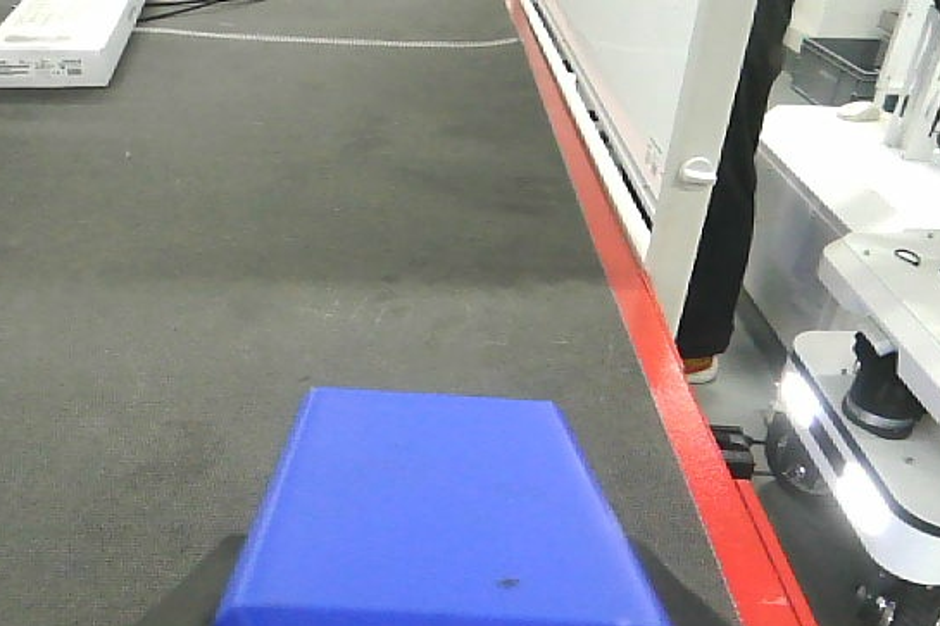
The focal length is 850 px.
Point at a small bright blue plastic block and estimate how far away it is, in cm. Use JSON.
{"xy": [428, 502], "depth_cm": 10.6}
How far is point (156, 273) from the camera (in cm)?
67.4
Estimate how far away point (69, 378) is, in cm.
55.7
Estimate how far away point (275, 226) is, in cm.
75.2
